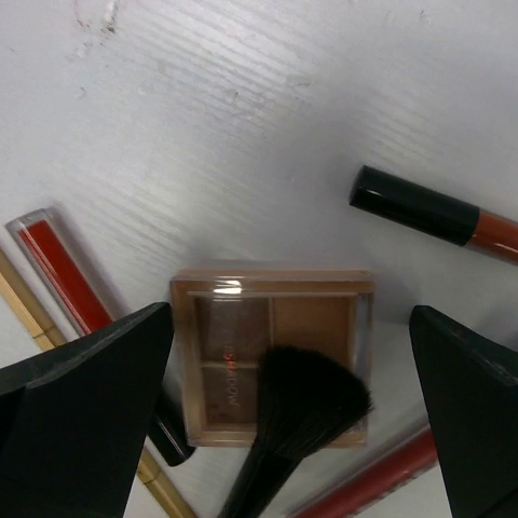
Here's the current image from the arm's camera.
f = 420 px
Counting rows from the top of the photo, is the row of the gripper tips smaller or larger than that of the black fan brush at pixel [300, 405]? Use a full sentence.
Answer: The row number is smaller for the gripper tips.
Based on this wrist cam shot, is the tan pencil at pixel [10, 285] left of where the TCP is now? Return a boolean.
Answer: true
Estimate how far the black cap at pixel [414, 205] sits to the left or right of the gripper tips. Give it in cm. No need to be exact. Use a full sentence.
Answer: Lining my fingers up with the black cap at pixel [414, 205] takes a sideways move of 4 centimeters right.
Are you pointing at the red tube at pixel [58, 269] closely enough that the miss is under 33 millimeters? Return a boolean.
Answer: false
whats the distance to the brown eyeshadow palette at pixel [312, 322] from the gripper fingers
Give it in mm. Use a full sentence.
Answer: The brown eyeshadow palette at pixel [312, 322] sits 10 millimeters from the gripper's fingertips.
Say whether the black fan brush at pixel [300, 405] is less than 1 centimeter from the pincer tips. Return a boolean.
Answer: false
